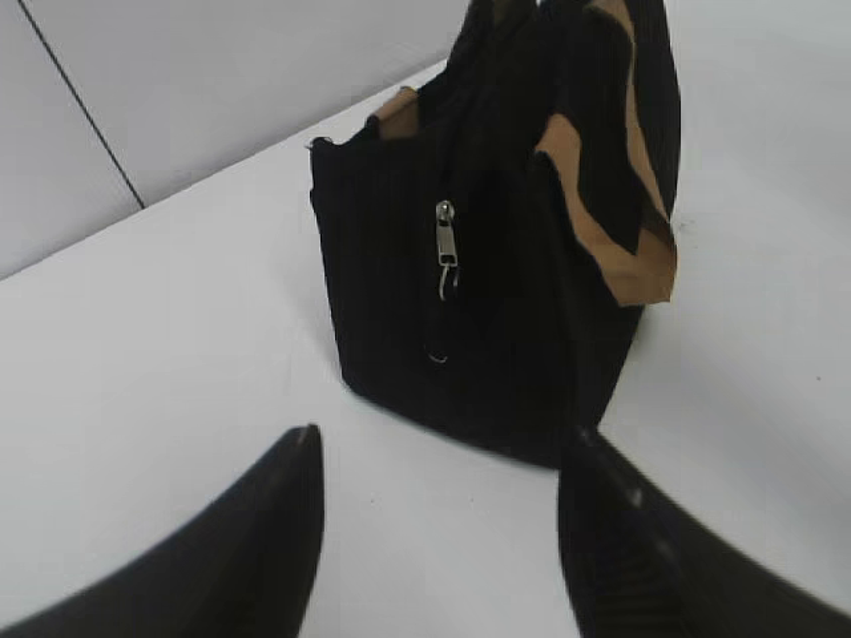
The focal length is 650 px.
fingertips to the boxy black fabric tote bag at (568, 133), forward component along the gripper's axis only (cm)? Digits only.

17.5

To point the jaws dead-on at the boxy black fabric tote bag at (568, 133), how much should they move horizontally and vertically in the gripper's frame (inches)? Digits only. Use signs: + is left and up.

(-2.1, 1.7)

